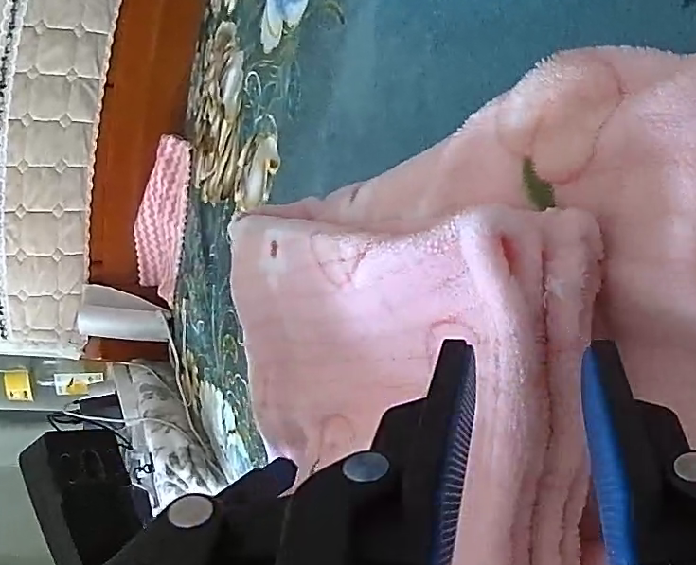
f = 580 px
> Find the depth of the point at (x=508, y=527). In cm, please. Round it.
The point at (x=508, y=527) is at a depth of 14 cm.
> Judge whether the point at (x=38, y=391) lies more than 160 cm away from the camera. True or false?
false
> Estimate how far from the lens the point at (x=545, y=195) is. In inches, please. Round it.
From where the picture was taken, the point at (x=545, y=195) is about 6 in away.
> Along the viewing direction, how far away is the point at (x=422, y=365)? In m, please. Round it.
Measured from the camera, the point at (x=422, y=365) is 0.22 m away.
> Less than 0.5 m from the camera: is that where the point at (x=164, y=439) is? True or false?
false
